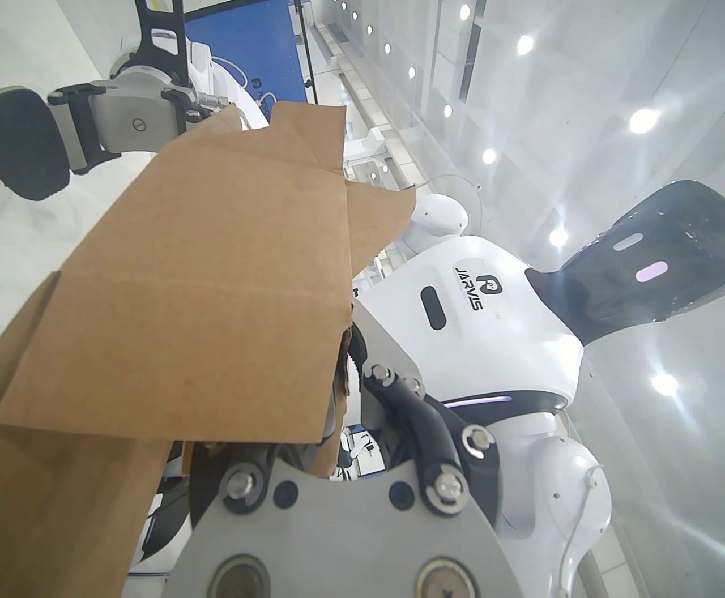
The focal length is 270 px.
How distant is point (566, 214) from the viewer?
3.911 meters

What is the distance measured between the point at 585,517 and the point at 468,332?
0.230 metres

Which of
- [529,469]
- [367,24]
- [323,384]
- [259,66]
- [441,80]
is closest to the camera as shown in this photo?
[323,384]

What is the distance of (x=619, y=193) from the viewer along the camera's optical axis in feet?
10.756

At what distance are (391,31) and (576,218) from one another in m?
5.447

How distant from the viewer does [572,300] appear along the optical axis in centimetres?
39.8

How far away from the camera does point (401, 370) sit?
92 millimetres

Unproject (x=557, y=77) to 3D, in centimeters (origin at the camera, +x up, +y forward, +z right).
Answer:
(314.8, 344.9, 292.6)

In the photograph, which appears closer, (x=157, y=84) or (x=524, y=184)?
(x=157, y=84)

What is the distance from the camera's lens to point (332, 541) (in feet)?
0.165

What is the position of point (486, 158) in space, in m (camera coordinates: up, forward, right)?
(2.632, 4.779, 2.538)

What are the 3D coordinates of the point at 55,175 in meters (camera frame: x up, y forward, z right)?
(0.078, 0.148, -0.176)

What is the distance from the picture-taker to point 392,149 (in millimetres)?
6517

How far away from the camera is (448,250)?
41.8 centimetres

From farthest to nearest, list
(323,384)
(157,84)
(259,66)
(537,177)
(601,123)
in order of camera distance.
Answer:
1. (537,177)
2. (601,123)
3. (259,66)
4. (157,84)
5. (323,384)

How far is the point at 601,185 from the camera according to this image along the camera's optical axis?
3.448 metres

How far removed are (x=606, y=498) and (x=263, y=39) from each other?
3295mm

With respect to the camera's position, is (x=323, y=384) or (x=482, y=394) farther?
(x=482, y=394)

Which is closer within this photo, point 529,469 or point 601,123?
point 529,469

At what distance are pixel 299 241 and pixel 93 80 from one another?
63.6 centimetres

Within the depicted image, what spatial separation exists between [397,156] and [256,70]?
4.776m

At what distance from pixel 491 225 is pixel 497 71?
2483 millimetres

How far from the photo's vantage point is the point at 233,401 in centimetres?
6.0
